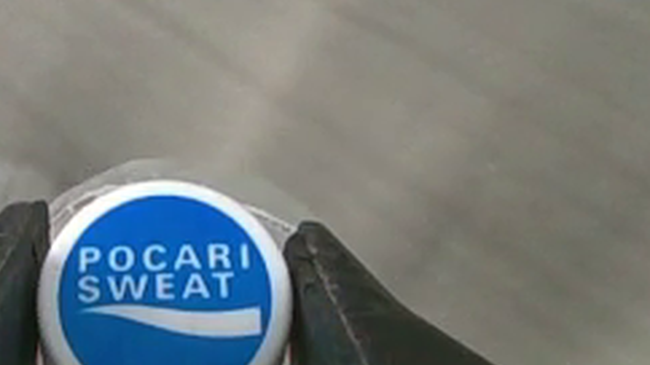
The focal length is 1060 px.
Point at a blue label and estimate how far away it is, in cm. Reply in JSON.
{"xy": [165, 283], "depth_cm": 11.9}
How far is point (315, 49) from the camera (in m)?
0.380
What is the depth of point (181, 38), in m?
0.413
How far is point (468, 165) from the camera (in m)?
0.344
